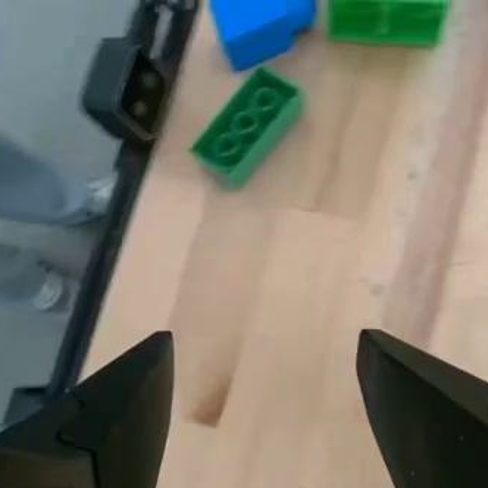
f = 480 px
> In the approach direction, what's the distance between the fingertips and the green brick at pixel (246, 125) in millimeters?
186 mm forward.
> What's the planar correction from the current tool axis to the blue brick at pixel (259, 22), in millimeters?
Move the gripper 12 mm right and 91 mm up.
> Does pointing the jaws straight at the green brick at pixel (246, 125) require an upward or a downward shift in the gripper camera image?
Needs to go up.
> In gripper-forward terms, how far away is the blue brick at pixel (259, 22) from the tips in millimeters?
Approximately 199 mm.
